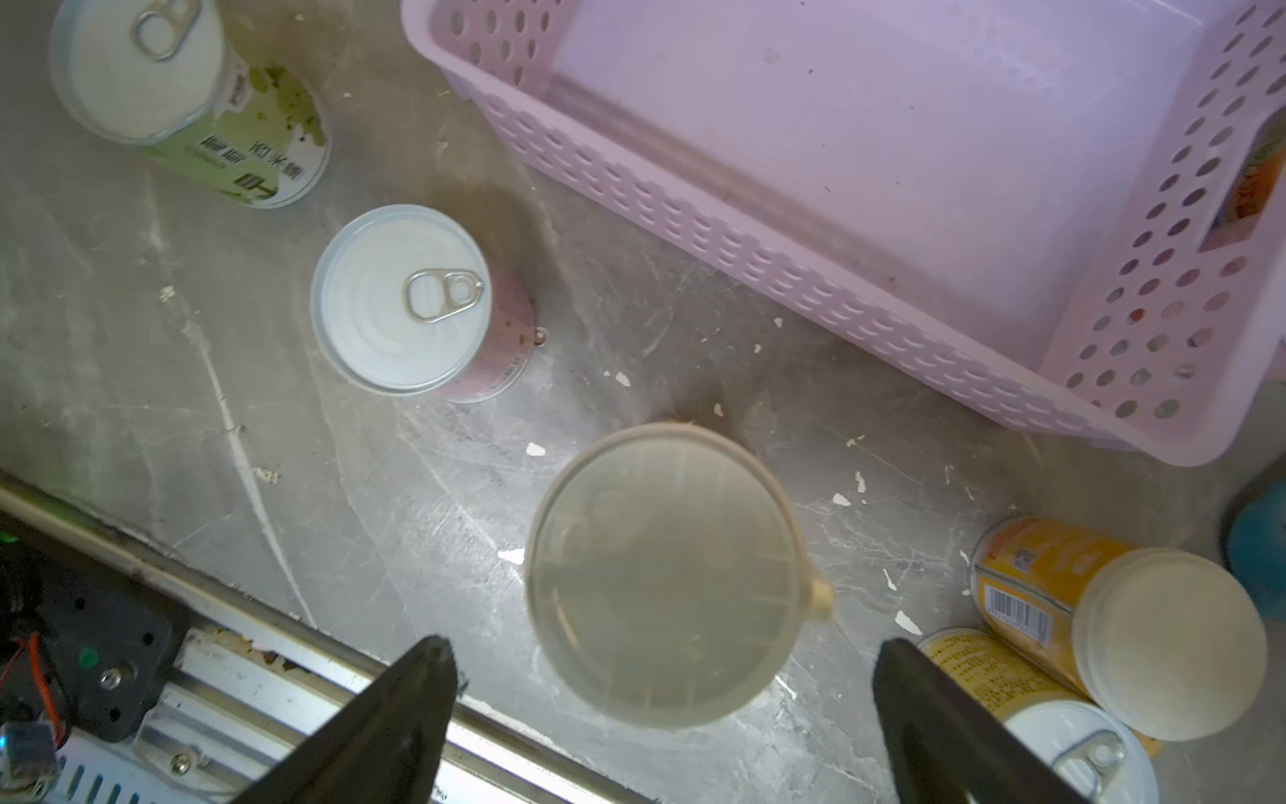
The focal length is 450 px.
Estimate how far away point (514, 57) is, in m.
0.22
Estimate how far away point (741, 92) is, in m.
0.25
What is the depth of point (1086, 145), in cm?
24.9
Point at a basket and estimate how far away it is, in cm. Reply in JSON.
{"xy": [962, 174], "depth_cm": 25.0}
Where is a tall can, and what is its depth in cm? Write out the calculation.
Position in the image: (1140, 624)
Edges: (1074, 686), (1162, 548)
Apparent size = √((1162 − 1074)² + (686 − 548)²) = 164 px
Actual size ≈ 6.1 cm
Distance = focal length × actual size / apparent size = 450 × 6.1 / 164 = 16.7 cm
